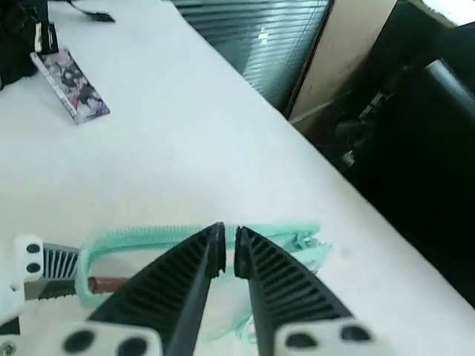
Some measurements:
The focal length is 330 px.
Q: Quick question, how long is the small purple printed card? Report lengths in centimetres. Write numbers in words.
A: Nine centimetres.
